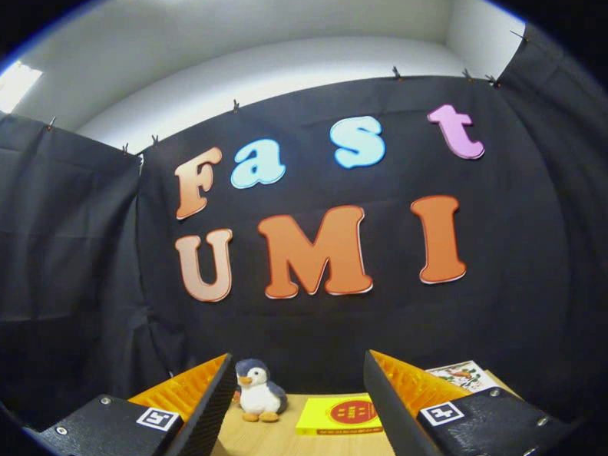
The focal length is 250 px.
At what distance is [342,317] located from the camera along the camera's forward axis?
76.9 centimetres

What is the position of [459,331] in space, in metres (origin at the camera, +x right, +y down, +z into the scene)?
(0.507, 0.362, 0.632)

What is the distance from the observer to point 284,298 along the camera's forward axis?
2.780 ft

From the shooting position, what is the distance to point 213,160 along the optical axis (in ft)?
3.651

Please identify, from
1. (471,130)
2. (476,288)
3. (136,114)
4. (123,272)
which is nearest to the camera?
(476,288)

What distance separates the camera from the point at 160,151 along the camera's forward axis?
1.290 meters

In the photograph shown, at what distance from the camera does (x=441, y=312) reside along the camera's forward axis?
0.671 m

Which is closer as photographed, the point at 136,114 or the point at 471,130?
the point at 471,130

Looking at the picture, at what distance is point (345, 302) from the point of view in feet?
2.552

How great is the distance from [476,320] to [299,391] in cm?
69.2

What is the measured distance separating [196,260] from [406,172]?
92.9 cm

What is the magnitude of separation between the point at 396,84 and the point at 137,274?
160.2 cm

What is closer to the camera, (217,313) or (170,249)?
(217,313)

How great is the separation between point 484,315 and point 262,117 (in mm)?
1293

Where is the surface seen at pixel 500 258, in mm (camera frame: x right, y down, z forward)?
(654, 92, 647)

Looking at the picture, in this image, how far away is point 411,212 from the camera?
780 millimetres

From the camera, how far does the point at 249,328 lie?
2.836ft

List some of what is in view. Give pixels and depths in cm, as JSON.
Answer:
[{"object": "yellow book", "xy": [341, 415], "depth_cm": 44.1}, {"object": "printed sheet", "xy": [464, 375], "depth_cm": 43.0}, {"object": "small plush penguin", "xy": [259, 391], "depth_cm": 52.2}]
